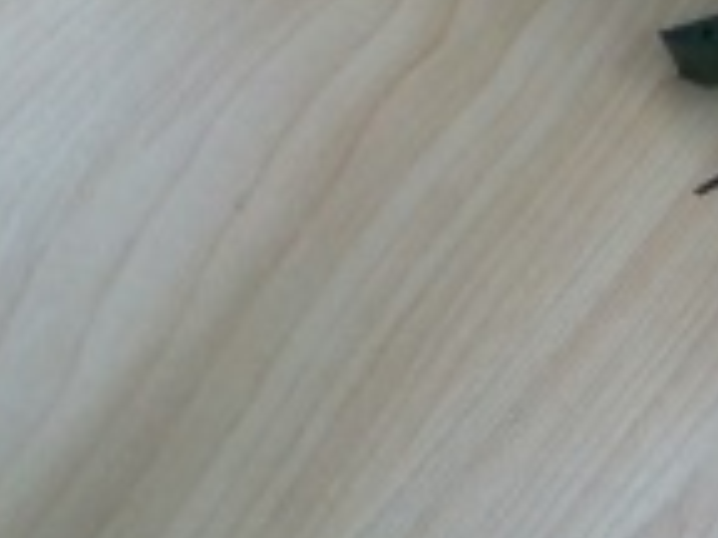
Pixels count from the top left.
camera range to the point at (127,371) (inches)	9
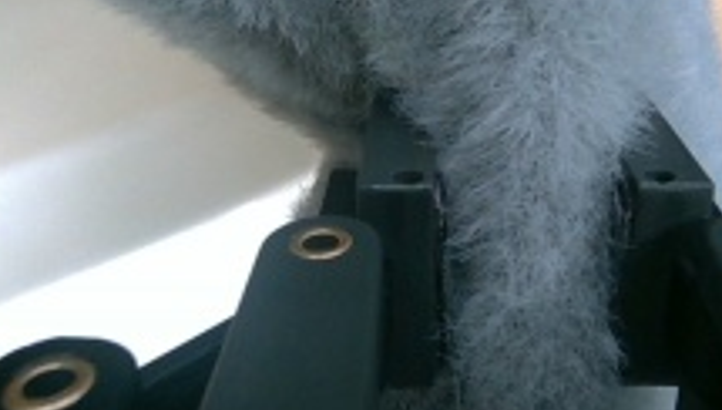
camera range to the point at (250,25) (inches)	4
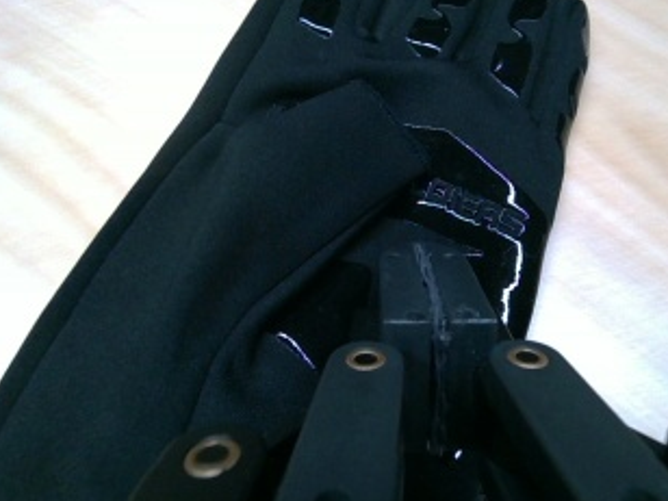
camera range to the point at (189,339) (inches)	4
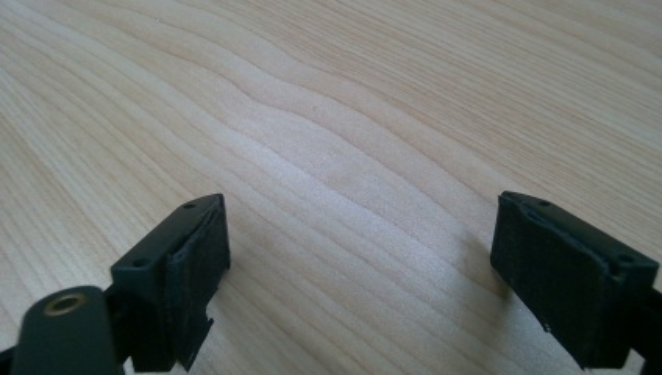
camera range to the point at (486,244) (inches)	4
